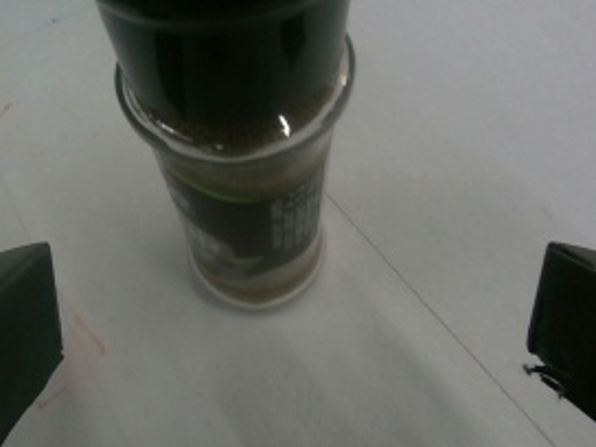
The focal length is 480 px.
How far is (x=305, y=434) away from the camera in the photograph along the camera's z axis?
0.411 feet

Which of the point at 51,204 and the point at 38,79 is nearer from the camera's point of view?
the point at 51,204

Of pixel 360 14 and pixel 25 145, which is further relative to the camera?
pixel 360 14

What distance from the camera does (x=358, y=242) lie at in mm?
154

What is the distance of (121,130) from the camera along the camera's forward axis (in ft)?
0.575

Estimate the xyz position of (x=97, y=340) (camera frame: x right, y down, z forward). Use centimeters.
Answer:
(-6.0, 3.5, 13.6)

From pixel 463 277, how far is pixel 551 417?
4.2cm

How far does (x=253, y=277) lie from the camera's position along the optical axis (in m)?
0.120

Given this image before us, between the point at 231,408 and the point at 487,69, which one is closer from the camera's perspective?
the point at 231,408

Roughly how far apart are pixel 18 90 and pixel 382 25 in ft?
0.502

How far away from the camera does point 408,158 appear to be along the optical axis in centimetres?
17.0

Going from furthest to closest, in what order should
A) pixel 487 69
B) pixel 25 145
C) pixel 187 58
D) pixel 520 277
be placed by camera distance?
pixel 487 69 → pixel 25 145 → pixel 520 277 → pixel 187 58

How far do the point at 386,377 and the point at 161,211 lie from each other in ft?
0.289

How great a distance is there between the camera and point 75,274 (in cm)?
14.6

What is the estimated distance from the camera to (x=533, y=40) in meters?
0.201

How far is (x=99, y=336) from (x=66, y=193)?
55 millimetres

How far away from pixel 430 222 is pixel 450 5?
0.109 meters

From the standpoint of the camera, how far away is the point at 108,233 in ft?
0.503

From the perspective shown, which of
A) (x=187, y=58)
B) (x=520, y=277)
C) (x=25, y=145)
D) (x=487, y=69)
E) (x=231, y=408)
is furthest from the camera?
(x=487, y=69)

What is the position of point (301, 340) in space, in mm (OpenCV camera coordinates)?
(1, 34, 138)

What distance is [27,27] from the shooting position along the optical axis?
20.3cm

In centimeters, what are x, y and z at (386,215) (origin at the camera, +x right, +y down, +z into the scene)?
(2.8, -0.2, 15.9)

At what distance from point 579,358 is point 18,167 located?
0.577 ft
